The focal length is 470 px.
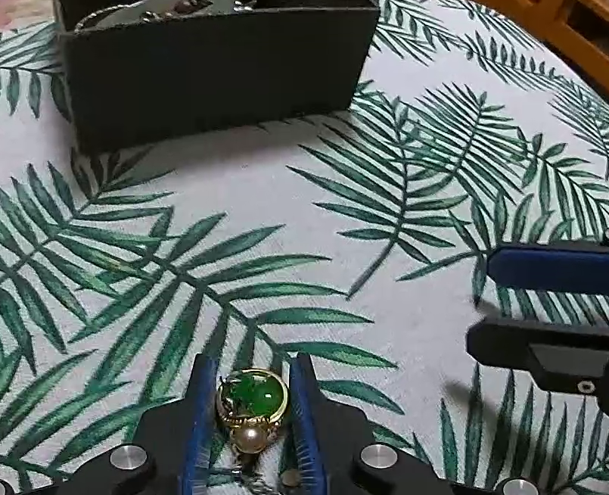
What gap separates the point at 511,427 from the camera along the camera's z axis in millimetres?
140

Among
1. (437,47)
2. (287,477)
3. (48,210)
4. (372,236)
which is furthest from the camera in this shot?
(437,47)

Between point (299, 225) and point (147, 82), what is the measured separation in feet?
0.251

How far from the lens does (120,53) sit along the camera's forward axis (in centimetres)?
13.8

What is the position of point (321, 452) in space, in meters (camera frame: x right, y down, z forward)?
(0.004, 0.040, 0.085)

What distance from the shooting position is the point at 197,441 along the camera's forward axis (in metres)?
0.085

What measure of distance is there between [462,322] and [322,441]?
9.2 cm

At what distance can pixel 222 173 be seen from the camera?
0.178 m

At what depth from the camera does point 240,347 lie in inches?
5.41

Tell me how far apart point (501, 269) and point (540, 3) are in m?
1.206

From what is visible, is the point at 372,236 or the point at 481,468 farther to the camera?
the point at 372,236

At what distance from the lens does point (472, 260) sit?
0.180 meters

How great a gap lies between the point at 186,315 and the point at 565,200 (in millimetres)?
203

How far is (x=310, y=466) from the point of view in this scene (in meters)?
0.084

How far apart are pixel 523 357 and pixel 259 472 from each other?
82mm

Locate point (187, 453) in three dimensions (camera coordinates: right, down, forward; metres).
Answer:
(-0.022, 0.040, 0.081)

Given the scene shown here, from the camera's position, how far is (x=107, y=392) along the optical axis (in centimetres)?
11.9

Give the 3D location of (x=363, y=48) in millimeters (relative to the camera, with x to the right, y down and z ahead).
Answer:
(27, -86, 188)

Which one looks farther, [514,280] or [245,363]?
[514,280]

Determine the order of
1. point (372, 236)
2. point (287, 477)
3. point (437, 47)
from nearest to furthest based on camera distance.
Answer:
point (287, 477)
point (372, 236)
point (437, 47)

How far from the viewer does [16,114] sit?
0.570 ft

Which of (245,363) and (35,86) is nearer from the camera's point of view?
(245,363)

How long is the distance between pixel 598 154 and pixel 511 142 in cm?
8.9
